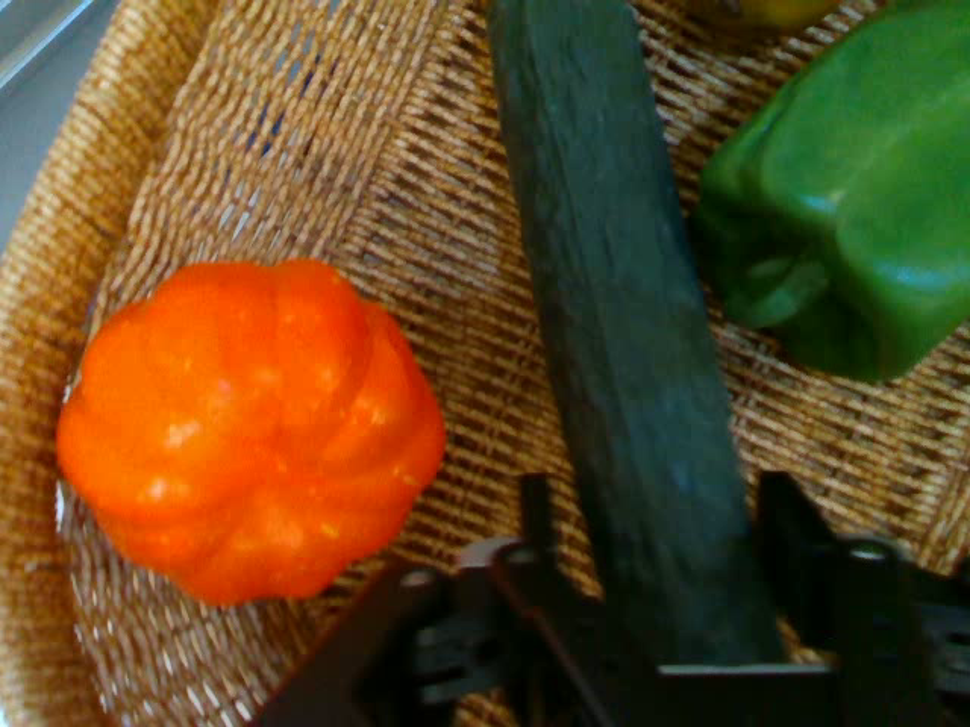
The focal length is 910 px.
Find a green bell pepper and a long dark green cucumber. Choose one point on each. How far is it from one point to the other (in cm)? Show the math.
Green bell pepper: at (847, 229), depth ≈ 18.2 cm
Long dark green cucumber: at (620, 305), depth ≈ 19.7 cm
Offset across the image ≈ 4.5 cm
Depth offset = 19.7 - 18.2 = 1.5 cm
Distance = √(offset across the image² + depth offset²) = √(4.5² + 1.5²) = 4.7 cm
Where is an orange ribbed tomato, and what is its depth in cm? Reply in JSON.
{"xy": [250, 424], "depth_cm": 18.4}
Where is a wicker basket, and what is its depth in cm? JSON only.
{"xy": [61, 229], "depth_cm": 19.8}
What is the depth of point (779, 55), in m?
0.249
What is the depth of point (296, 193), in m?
0.248
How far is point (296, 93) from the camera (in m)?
0.242
